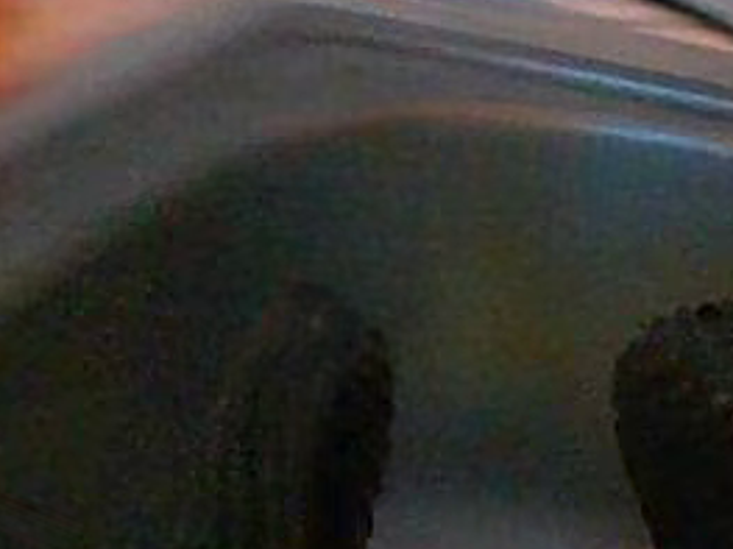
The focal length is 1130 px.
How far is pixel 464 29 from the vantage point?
0.396 m

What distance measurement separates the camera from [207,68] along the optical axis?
346 mm

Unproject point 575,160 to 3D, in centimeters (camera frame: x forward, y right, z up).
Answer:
(34.2, 6.4, 3.5)

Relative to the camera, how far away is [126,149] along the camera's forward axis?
0.955 ft

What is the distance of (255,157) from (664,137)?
125 mm

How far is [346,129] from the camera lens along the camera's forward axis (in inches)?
12.92

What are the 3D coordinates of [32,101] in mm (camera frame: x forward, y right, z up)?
(309, -90, 47)

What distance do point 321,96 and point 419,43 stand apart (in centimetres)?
5.0

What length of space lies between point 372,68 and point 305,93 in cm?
3.0

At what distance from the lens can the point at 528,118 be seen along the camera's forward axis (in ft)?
1.124

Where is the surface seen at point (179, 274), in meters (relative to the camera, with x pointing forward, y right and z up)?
(0.281, -0.046, 0.000)

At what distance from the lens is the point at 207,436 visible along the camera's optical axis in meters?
0.078

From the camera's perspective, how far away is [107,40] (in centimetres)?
35.7

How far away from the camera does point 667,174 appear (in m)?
0.339

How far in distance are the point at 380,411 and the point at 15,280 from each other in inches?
6.23

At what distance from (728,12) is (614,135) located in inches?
3.64

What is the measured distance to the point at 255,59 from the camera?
35.3cm
